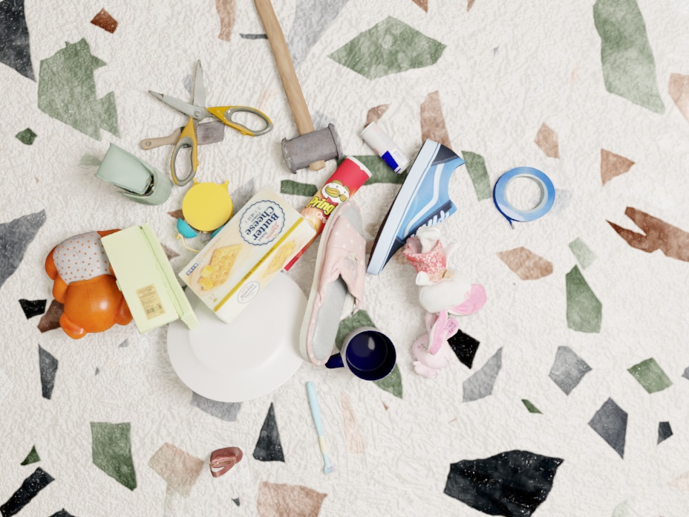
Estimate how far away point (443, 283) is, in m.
1.022
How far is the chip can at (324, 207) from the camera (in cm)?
113.1
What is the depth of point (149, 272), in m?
1.062
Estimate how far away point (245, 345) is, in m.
1.088
